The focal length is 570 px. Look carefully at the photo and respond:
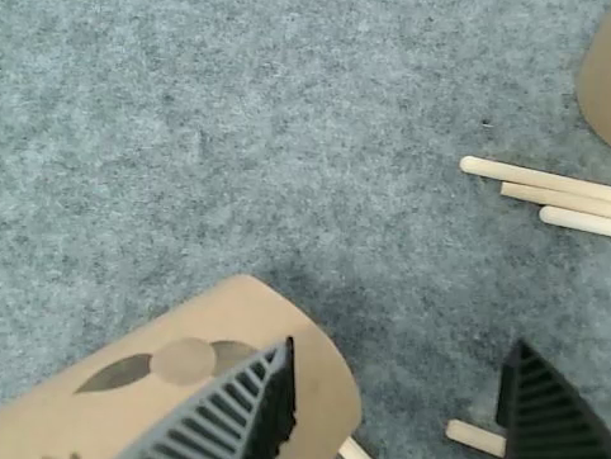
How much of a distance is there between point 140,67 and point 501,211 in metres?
0.117

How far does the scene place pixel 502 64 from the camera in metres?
0.175

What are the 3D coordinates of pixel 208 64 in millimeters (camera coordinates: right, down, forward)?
(-29, -50, 180)

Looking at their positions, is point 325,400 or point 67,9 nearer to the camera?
point 325,400

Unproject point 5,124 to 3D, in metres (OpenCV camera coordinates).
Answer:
(-0.090, -0.031, 0.178)

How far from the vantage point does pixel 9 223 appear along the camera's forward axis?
0.171 metres

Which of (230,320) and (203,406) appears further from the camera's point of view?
(230,320)

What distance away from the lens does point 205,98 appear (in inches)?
6.97

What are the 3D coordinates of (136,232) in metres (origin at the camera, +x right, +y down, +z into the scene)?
(-0.049, 0.001, 0.169)

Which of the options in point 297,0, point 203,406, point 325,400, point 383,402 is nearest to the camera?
point 203,406

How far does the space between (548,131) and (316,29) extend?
0.252 ft

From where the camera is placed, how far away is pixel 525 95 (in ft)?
0.567

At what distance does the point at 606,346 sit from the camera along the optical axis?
15.5 cm

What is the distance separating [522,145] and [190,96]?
100 millimetres

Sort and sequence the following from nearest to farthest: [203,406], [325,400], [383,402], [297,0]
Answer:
[203,406] < [325,400] < [383,402] < [297,0]

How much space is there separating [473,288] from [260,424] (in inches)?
3.26

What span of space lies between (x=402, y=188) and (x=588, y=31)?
77 mm

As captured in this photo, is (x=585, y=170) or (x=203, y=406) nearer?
(x=203, y=406)

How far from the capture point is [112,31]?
0.184 meters

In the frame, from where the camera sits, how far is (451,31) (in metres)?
0.179

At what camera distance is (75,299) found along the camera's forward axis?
165mm

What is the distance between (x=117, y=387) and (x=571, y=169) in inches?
5.34

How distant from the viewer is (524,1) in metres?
0.180
